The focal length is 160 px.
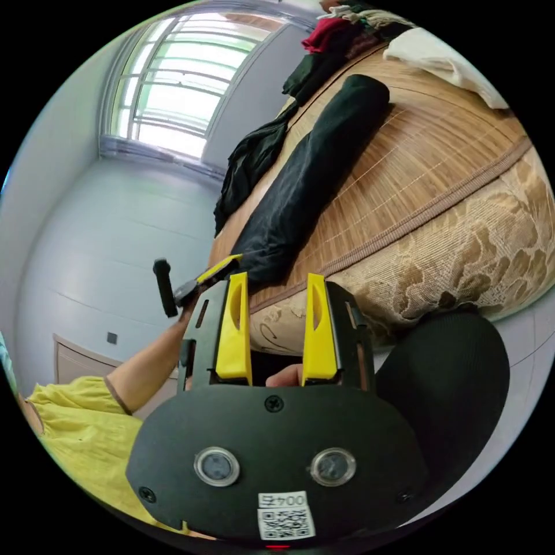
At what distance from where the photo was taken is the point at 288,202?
10.39 inches

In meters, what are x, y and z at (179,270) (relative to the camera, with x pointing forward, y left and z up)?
(1.723, 1.191, 0.127)

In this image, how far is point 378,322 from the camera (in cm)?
17.2

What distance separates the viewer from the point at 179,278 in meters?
1.695

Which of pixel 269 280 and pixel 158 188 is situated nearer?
pixel 269 280

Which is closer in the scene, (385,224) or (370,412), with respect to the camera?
(370,412)

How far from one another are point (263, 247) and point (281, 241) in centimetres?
5.7

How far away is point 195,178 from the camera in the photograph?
7.259 ft

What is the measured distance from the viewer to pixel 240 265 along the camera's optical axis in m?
0.415

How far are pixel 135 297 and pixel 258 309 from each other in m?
1.808

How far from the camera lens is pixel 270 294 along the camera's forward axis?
343mm

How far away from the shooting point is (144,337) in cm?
128.3

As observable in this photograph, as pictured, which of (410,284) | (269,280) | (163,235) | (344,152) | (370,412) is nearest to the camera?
(370,412)

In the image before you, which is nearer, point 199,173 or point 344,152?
point 344,152

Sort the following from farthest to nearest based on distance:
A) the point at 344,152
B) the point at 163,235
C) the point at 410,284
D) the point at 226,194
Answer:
the point at 163,235 → the point at 226,194 → the point at 344,152 → the point at 410,284

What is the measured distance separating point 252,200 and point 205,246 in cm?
152.9

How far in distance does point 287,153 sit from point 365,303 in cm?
62.4

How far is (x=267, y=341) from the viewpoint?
38.0 cm

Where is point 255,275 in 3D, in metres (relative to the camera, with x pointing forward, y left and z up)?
(0.342, 0.050, 0.013)

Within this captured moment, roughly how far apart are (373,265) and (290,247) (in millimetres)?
166

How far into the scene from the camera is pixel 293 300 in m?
0.273

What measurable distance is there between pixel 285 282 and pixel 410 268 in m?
0.218

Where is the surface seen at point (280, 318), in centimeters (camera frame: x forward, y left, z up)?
(30.5, -0.2, -7.1)
